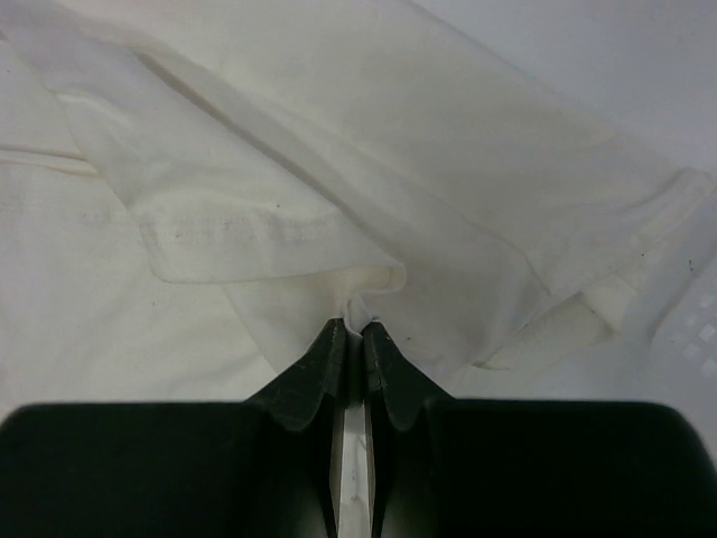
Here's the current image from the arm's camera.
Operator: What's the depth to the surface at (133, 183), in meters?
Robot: Roughly 0.174 meters.
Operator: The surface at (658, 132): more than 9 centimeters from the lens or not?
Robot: Yes.
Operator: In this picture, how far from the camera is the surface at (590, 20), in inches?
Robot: I'd say 6.4 inches.
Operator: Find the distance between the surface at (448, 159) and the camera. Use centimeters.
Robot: 19.0 centimeters, roughly.
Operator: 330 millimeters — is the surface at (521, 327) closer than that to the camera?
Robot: Yes.
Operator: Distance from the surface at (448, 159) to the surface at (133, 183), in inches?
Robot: My estimate is 5.1 inches.
